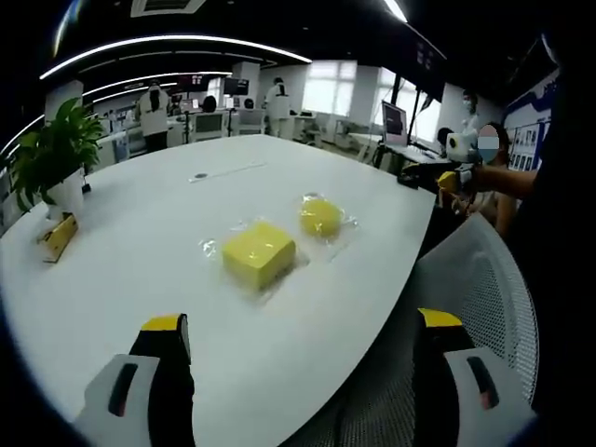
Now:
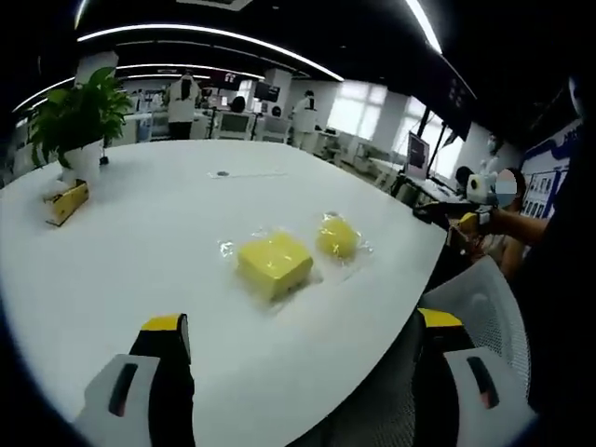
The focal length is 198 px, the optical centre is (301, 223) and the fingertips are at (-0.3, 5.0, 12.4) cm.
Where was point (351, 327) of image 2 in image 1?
[344, 304]
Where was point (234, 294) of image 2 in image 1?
[222, 290]
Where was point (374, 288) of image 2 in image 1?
[364, 261]
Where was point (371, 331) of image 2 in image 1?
[365, 305]
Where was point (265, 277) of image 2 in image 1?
[248, 268]
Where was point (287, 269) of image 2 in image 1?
[268, 257]
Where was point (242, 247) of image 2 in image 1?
[224, 243]
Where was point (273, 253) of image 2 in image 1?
[254, 244]
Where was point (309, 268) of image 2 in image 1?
[294, 252]
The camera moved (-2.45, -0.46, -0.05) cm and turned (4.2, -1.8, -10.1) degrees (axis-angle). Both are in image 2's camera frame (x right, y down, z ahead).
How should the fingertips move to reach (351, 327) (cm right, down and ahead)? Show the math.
Match in image 1: (344, 304)
Lens distortion: too large to triangulate
Estimated depth ≈ 23.3 cm
Right of the camera ≈ 6.7 cm
Down from the camera ≈ 13.9 cm
Offset = (right, down, depth) - fingertips = (6.7, 13.9, 23.3) - (-0.3, 5.0, 12.4) = (7.0, 8.9, 10.9) cm
Would the fingertips close on that exact spot? no
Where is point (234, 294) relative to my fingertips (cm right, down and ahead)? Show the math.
Match in image 1: (222, 290)
Lens distortion: too large to triangulate
Estimated depth ≈ 23.3 cm
Right of the camera ≈ -8.6 cm
Down from the camera ≈ 9.2 cm
Offset = (right, down, depth) - fingertips = (-8.6, 9.2, 23.3) - (-0.3, 5.0, 12.4) = (-8.3, 4.2, 10.9) cm
Would the fingertips close on that exact spot? no
